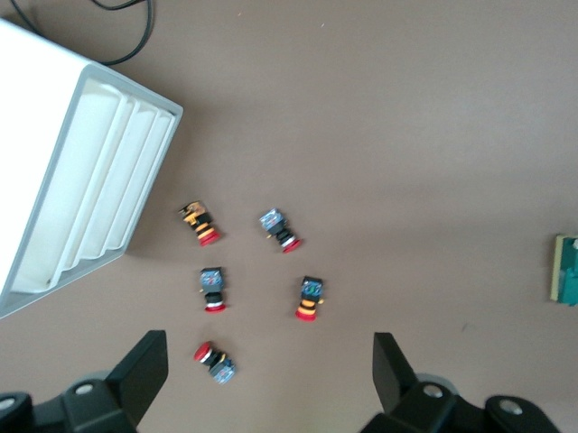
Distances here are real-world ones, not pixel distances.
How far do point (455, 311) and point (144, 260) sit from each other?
0.589 metres

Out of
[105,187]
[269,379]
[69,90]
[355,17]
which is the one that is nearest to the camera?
[69,90]

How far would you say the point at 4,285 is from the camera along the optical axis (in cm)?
35.3

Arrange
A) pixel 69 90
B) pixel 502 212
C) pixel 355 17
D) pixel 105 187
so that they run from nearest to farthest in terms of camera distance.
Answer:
pixel 69 90 → pixel 105 187 → pixel 355 17 → pixel 502 212

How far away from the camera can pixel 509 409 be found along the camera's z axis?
0.306ft

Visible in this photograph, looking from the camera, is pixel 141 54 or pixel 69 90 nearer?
pixel 69 90

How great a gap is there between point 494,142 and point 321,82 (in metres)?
0.319

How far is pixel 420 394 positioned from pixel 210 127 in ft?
1.882

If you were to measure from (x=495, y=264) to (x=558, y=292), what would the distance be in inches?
4.70

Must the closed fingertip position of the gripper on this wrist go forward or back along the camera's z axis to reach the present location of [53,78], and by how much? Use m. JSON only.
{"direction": "forward", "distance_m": 0.160}

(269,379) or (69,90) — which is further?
(269,379)

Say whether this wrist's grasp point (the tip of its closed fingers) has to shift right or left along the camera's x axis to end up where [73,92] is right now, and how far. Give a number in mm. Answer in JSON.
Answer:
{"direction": "left", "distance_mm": 196}

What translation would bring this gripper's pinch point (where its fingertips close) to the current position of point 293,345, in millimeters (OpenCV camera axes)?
(14, 176, 502)

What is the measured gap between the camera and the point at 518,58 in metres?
0.588

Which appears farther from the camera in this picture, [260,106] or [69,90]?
[260,106]

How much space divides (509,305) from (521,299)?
0.024 m

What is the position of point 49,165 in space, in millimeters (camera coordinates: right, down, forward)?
(-237, -54, 339)

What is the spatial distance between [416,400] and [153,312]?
642 millimetres

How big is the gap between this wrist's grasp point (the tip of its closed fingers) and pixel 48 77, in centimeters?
33.4

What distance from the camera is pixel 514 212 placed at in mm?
627

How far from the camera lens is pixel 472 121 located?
0.603 meters

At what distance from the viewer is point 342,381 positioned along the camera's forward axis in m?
0.677

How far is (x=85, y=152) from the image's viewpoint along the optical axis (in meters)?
0.389

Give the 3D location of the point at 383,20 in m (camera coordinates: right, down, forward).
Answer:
(0.152, -0.334, 0.578)

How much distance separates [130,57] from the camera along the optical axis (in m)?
0.587

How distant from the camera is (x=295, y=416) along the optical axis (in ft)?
2.259

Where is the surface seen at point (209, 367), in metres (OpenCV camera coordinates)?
(-0.152, 0.273, 0.647)
